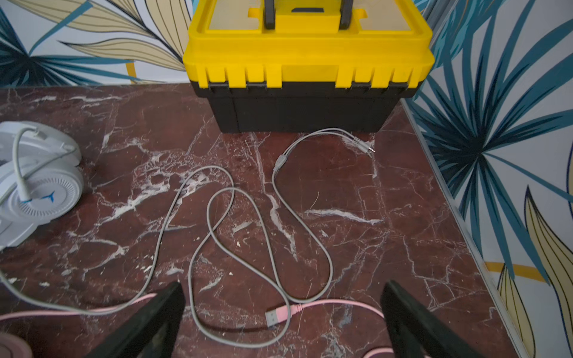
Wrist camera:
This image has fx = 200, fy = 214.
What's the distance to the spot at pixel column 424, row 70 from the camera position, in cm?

28.4

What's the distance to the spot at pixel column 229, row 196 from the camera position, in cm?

35.5

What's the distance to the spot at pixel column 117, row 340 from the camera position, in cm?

6.2

